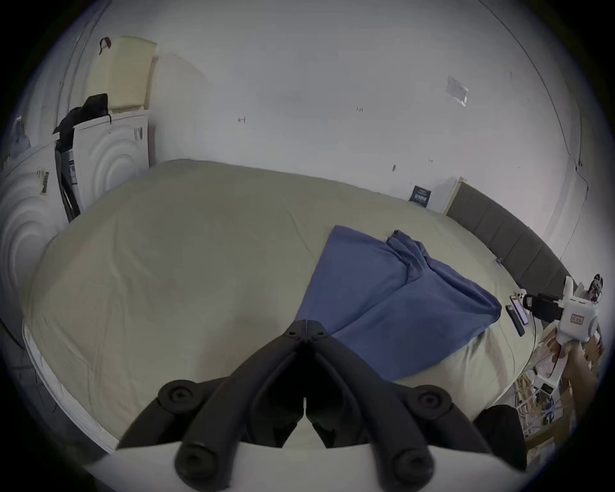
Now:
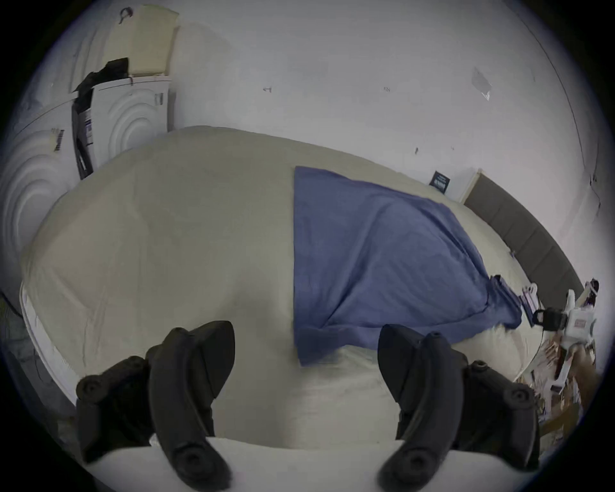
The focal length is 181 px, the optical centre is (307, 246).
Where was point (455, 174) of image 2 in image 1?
[435, 186]
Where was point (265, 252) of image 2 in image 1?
[224, 312]
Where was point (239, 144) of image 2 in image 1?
[212, 182]
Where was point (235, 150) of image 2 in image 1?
[208, 191]
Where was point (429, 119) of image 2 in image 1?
[405, 135]
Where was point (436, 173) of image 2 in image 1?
[416, 187]
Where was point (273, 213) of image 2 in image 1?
[234, 268]
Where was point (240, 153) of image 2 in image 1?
[211, 195]
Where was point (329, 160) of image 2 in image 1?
[302, 191]
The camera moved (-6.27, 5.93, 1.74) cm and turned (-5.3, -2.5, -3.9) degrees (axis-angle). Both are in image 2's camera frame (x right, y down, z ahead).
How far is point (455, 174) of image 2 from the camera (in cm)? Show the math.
Match in image 1: (435, 186)
Lens distortion: too large to triangulate
Estimated depth: about 100.4 cm
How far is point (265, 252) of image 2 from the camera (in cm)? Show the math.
Match in image 1: (224, 312)
Lens distortion: too large to triangulate
Estimated depth: about 23.9 cm
